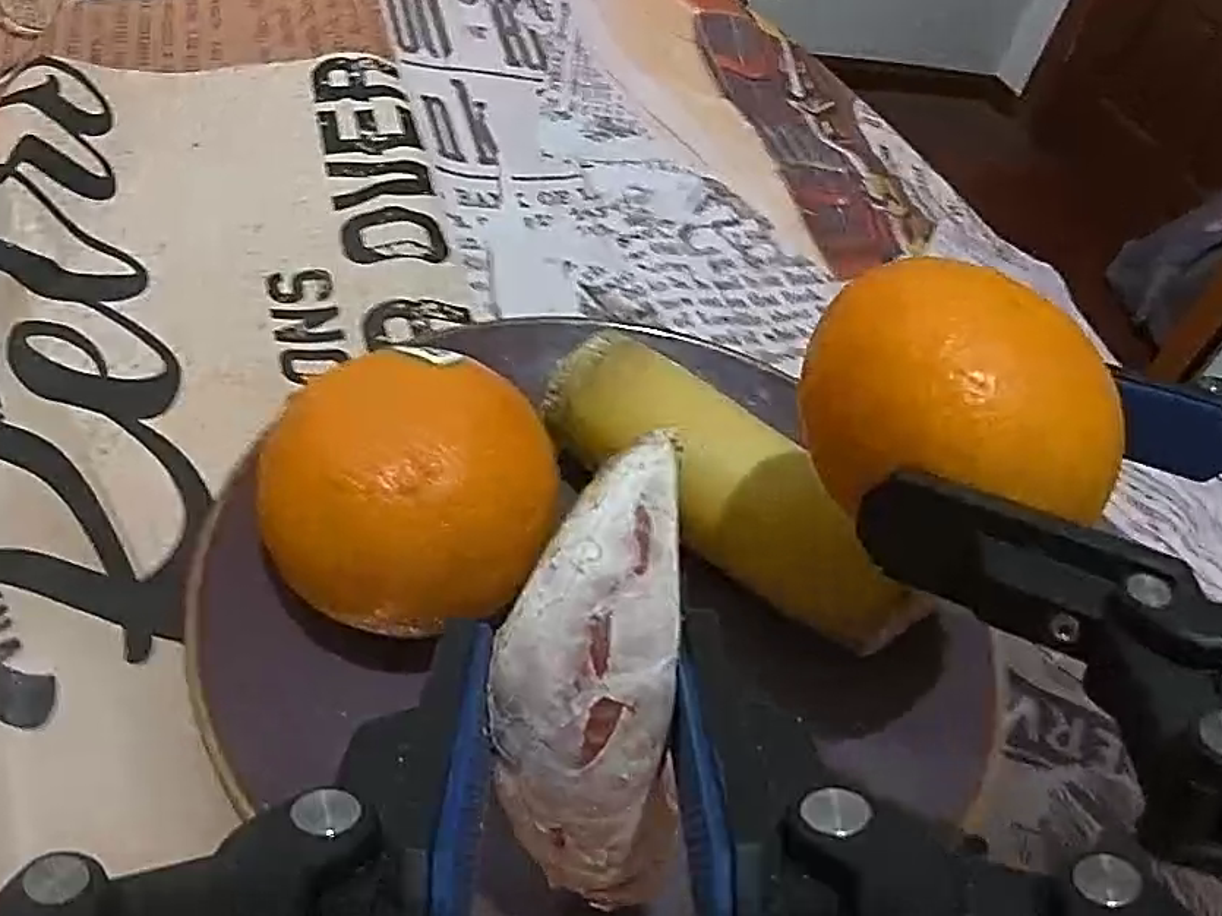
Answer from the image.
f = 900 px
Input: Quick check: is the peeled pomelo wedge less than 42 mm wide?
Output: Yes.
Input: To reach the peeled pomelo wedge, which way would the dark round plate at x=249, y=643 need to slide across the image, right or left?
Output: Right.
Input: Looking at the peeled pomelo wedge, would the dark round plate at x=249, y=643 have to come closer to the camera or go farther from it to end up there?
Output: Closer.
